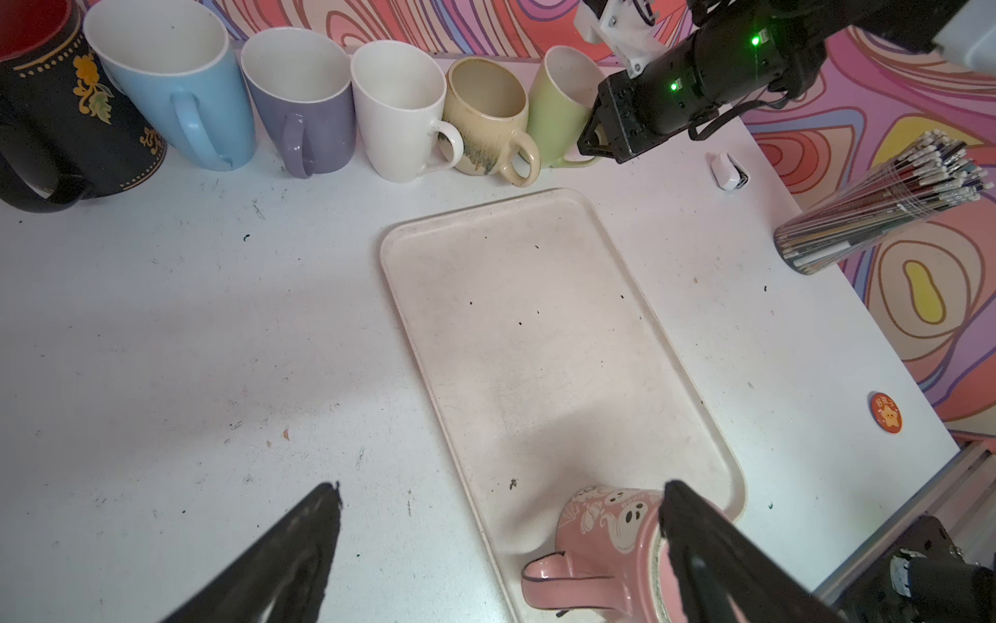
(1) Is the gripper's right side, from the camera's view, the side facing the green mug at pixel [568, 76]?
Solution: Yes.
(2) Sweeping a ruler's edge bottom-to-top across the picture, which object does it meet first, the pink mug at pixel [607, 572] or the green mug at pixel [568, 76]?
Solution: The pink mug.
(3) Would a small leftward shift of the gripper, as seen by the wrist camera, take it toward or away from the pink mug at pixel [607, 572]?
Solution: Away from.
